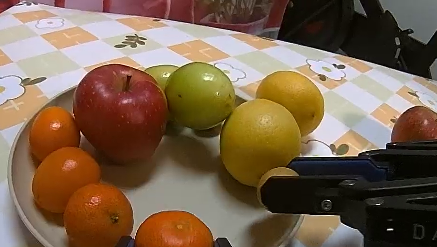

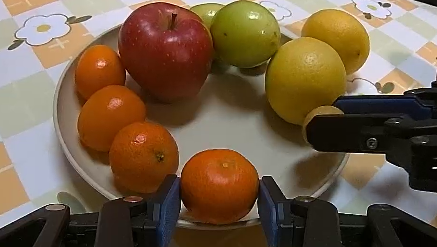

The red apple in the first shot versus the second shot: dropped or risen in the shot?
dropped

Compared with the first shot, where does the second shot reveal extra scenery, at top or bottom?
bottom

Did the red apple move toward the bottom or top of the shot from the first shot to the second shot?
top

